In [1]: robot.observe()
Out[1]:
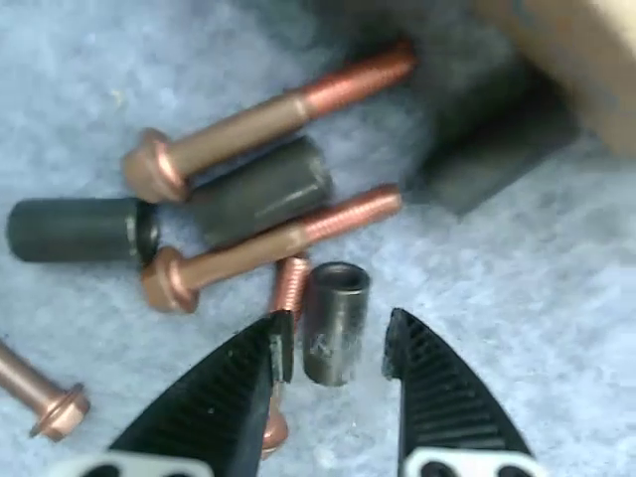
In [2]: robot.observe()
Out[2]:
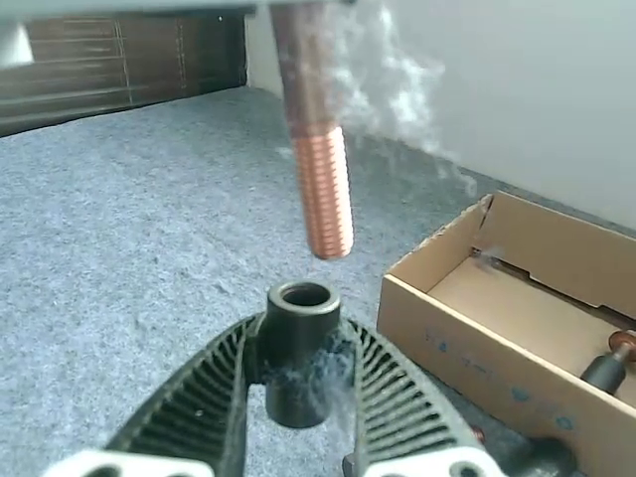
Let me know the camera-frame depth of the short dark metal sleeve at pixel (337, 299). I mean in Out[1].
Approximately 4.8 inches.

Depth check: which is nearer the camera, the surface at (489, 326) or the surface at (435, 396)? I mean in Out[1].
It's the surface at (435, 396).

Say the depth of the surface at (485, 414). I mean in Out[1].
About 3.4 inches.

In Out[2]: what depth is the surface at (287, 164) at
Maybe 19.9 inches.

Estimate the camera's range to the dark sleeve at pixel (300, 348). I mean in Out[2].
Somewhere near 4.2 inches.

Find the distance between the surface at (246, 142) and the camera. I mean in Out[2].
Around 21.9 inches.

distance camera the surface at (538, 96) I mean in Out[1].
It's 4.1 inches away.

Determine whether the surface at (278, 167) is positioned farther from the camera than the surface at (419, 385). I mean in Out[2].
Yes

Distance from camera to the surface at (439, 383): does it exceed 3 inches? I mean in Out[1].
Yes

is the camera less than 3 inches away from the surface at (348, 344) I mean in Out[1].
No

